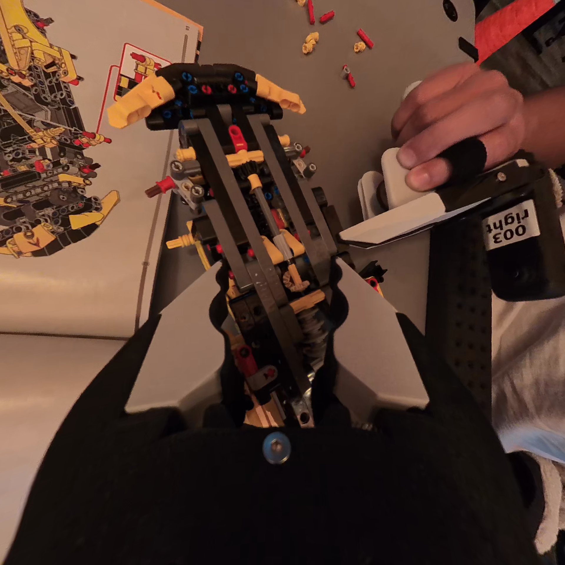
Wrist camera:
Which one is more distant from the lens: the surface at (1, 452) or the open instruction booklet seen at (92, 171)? The open instruction booklet seen at (92, 171) is more distant.
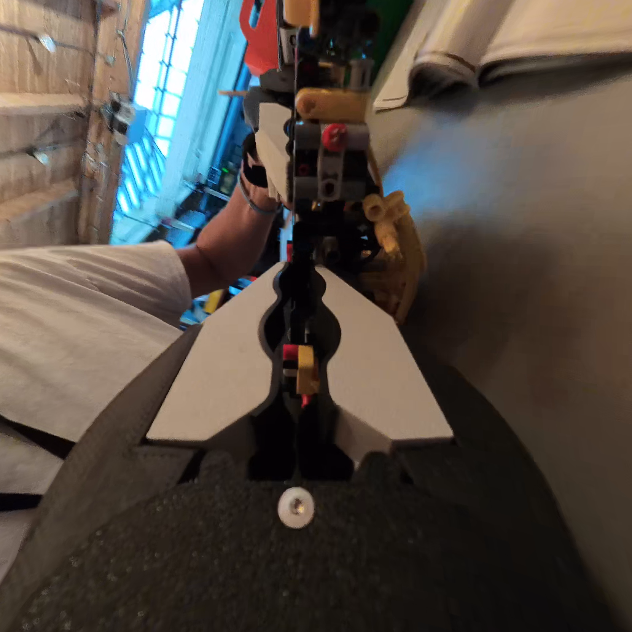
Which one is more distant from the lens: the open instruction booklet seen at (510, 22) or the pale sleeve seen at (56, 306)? The pale sleeve is more distant.
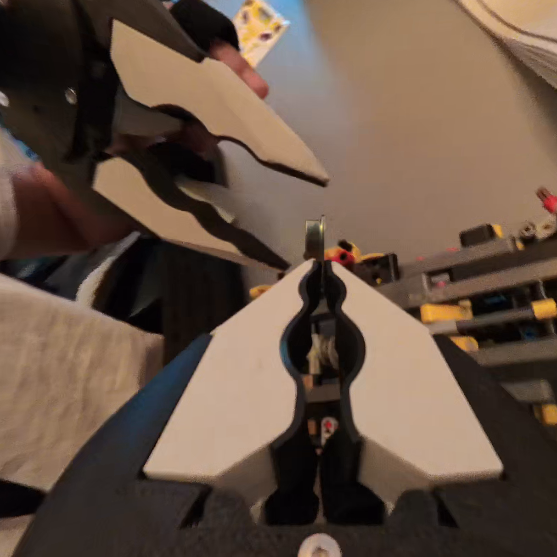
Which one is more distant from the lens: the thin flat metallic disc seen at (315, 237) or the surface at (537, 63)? The surface at (537, 63) is more distant.
